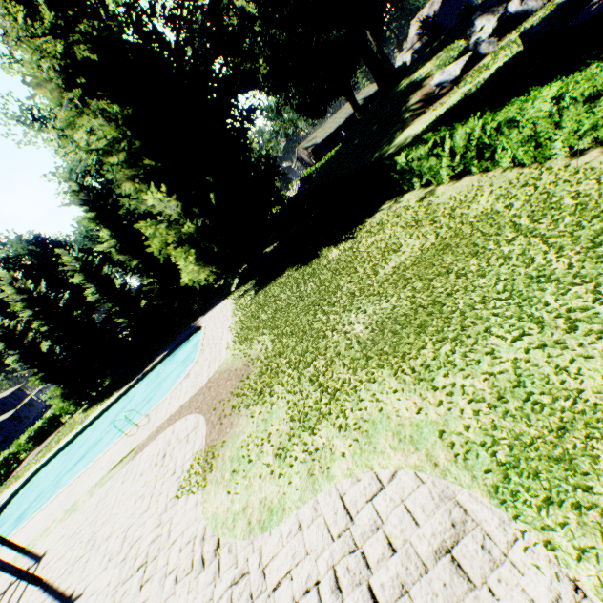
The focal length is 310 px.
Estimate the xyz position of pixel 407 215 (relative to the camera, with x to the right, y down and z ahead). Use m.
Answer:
(4.31, -3.49, 12.41)

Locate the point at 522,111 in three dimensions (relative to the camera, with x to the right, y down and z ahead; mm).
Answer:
(5771, -4969, 8011)

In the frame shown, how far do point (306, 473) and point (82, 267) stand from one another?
31.6m

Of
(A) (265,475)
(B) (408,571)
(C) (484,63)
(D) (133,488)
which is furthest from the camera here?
(C) (484,63)

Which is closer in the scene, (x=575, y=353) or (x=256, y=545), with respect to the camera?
(x=575, y=353)

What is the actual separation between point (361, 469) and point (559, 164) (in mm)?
9037

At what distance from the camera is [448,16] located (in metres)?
66.1

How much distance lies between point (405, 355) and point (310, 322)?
4.74 m

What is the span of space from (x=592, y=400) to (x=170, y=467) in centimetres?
1046

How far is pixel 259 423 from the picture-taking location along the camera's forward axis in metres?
8.16

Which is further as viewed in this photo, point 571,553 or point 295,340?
point 295,340

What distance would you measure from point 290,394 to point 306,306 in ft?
14.7

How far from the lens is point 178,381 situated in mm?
16564

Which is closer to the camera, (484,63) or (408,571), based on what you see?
(408,571)

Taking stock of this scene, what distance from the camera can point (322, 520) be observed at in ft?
15.9

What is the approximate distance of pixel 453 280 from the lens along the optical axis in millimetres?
7111

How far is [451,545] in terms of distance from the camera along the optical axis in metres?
3.56

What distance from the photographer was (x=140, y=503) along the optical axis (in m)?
9.10

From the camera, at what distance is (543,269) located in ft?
18.7

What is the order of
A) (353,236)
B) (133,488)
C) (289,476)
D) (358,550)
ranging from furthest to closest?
(353,236) → (133,488) → (289,476) → (358,550)

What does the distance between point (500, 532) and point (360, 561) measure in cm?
182

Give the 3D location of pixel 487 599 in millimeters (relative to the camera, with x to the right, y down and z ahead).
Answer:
(1854, 2985, 3056)

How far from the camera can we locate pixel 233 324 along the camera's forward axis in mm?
17390
